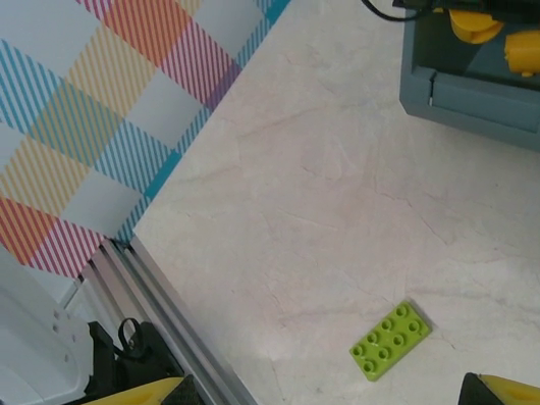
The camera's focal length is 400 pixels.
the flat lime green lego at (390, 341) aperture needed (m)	0.032
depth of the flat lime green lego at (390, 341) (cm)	31.4
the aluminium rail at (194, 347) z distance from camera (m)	0.445
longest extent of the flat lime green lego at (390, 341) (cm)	6.5
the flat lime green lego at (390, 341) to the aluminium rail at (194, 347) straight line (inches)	9.4
